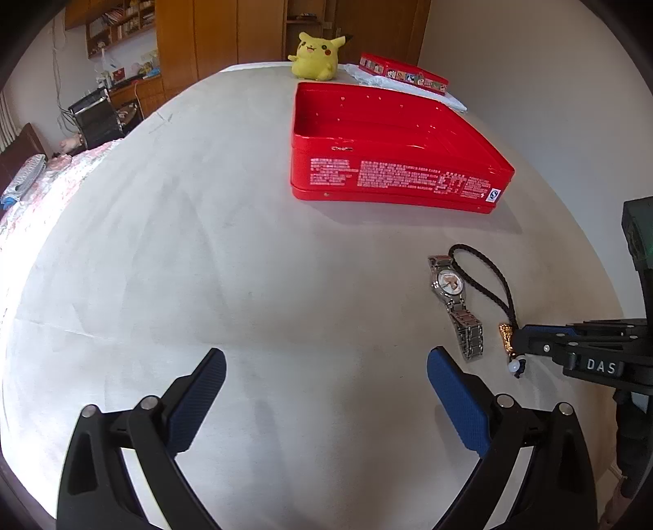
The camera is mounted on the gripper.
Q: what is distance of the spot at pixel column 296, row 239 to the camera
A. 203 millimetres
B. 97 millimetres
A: A
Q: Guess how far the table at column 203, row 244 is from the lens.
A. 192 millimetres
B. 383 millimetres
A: A
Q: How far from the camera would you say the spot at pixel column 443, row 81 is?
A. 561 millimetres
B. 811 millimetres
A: A
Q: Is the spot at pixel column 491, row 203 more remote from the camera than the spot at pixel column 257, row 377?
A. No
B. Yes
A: B
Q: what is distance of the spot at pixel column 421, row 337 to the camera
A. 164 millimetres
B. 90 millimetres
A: A
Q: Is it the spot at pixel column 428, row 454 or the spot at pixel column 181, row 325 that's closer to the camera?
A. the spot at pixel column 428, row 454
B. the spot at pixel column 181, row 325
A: A
